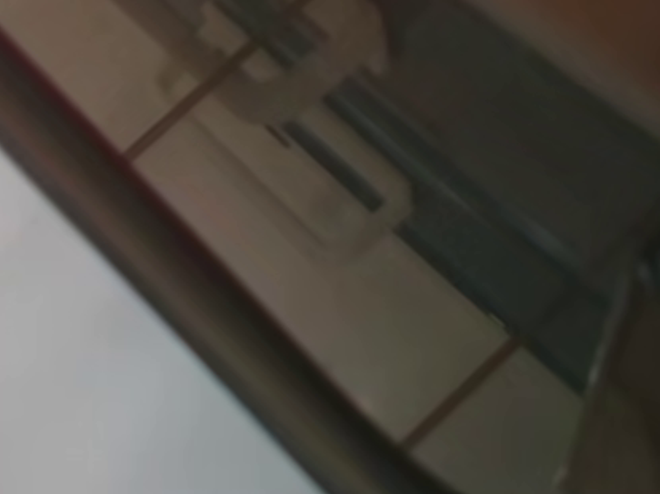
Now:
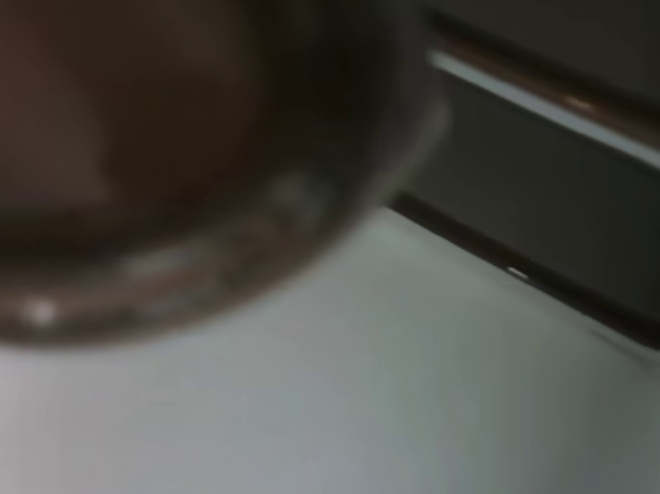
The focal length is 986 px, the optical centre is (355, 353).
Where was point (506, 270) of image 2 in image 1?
[570, 387]
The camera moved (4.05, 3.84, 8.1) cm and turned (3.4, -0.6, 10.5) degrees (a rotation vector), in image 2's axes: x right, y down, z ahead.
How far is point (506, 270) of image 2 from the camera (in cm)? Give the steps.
In image 1: (570, 387)
Lens distortion: small
Corrected for the turn = (570, 387) rotated by (-3.4, 0.6, -10.5) degrees = (589, 405)
Shift in y = 405 - 270 = 135 px
Pixels from centre = 405 - 353 = 52 px
Depth = (focal length * move down - pixels from centre * move ahead) / shift = (986 * 3.84 - 52 * 8.1) / 135 = (3786.24 - 421.2) / 135 = 3365.04 / 135 = 24.9 cm
